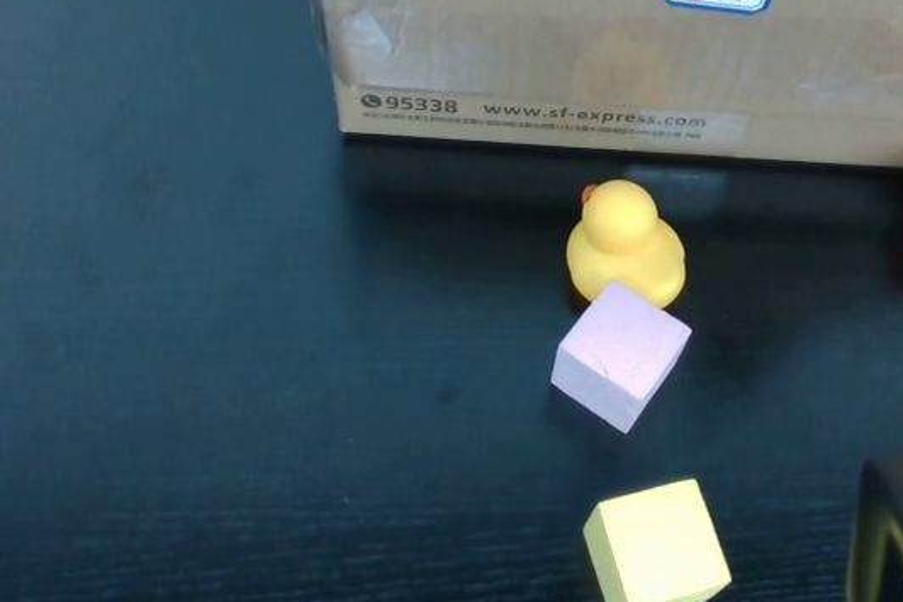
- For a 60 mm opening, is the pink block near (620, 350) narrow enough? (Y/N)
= Y
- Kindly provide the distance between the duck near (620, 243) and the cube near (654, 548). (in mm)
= 122
